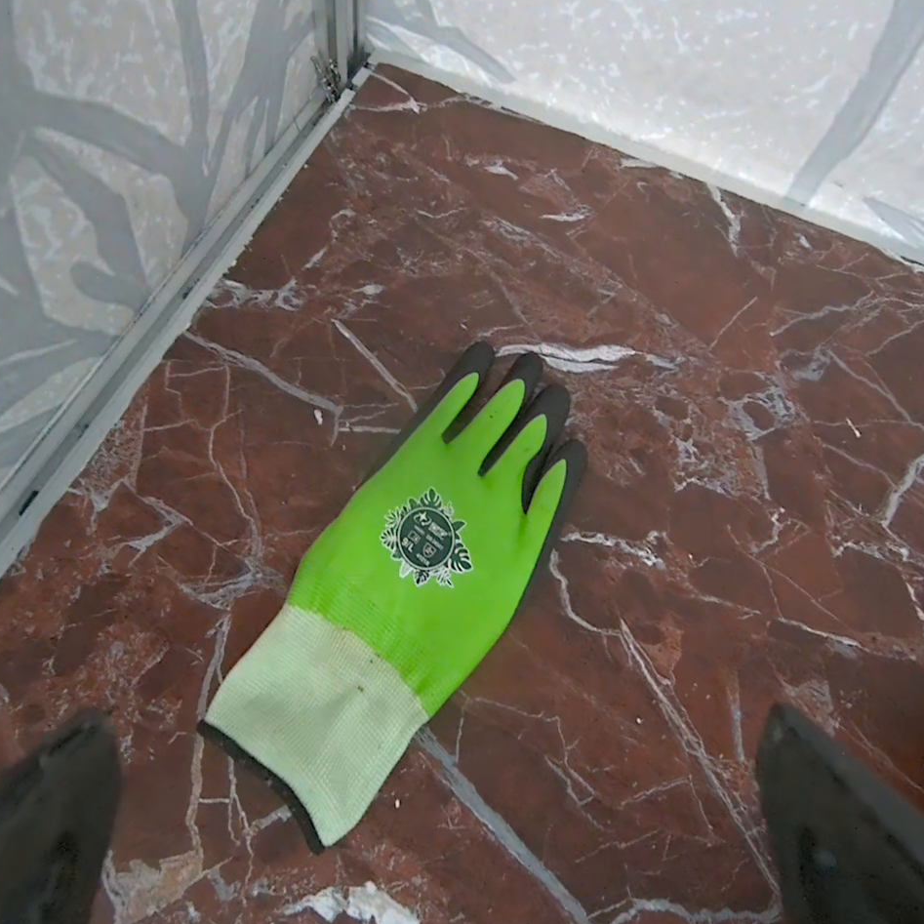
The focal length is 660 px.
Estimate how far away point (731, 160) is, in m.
0.520
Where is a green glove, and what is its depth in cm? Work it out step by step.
Pixel: (417, 571)
Opposite edges: (269, 769), (561, 388)
Apparent size = √((561 - 269)² + (769 - 388)²) = 480 px
Real size ≈ 22.6 cm
Distance from the camera = focal length · real size / apparent size = 660 · 22.6 / 480 = 31.1 cm
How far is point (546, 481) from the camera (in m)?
0.344
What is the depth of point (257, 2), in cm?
45.6
